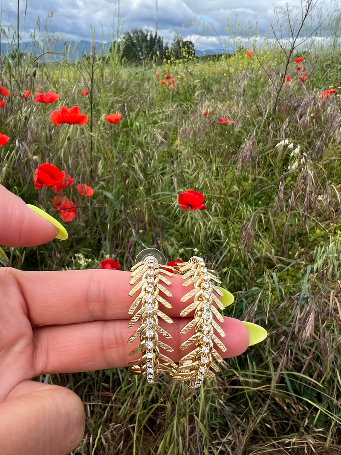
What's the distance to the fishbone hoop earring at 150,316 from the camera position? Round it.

14 centimetres

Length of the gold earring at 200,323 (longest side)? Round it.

4 centimetres

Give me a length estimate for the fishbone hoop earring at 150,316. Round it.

4 centimetres

